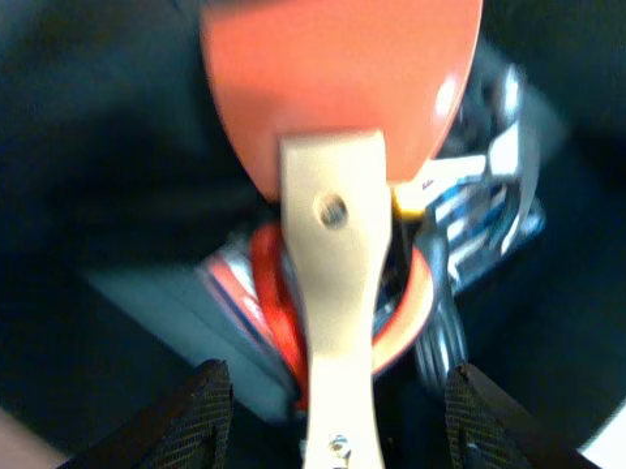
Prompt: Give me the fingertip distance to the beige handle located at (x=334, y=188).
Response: Roughly 6.2 centimetres.

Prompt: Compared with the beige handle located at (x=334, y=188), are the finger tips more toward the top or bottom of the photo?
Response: Bottom.

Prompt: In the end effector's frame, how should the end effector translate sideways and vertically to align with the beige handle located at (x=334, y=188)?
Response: 0.2 centimetres to the left, 2.7 centimetres up.

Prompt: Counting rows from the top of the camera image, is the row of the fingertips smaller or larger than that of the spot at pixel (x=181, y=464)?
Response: Smaller.

